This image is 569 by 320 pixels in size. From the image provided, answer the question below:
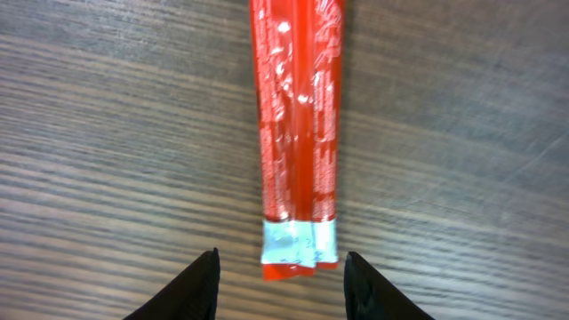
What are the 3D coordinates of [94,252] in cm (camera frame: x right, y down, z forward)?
(-8.9, 4.5, 13.7)

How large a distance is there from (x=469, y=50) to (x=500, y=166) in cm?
4.7

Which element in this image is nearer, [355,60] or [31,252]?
[355,60]

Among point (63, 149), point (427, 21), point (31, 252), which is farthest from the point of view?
point (31, 252)

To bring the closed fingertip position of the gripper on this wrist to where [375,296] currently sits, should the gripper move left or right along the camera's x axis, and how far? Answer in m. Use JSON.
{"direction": "right", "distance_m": 0.021}

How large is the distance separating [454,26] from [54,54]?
5.40 inches

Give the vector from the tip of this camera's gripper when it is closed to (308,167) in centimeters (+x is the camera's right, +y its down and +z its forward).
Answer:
(1.0, -3.2, 1.1)

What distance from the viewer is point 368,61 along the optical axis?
98 millimetres

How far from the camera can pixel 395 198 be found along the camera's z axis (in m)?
0.117

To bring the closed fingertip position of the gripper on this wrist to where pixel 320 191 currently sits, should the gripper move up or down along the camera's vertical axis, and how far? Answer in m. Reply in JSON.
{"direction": "up", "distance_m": 0.023}

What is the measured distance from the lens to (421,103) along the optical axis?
10.2cm

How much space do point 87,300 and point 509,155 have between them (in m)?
0.208

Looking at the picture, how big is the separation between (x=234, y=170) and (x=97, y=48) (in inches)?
2.55

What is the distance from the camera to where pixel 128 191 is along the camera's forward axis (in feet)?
0.402

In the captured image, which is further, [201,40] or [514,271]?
[514,271]

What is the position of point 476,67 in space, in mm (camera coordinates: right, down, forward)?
(66, -31, 96)

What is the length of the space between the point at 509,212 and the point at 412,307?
88 millimetres

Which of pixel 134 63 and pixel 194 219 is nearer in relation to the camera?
pixel 134 63

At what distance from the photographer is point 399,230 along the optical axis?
4.86 inches

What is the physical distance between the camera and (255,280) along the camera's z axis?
0.138 m

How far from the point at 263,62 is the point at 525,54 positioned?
0.087 metres

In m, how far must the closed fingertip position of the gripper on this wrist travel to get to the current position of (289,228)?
0.020

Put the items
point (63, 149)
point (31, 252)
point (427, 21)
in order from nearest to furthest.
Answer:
point (427, 21) → point (63, 149) → point (31, 252)

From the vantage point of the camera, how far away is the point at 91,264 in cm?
14.0

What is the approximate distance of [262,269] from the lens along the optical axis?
13.6cm

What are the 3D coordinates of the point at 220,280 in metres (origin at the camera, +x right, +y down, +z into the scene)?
(-0.030, 0.059, 0.140)

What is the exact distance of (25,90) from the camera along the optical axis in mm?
107
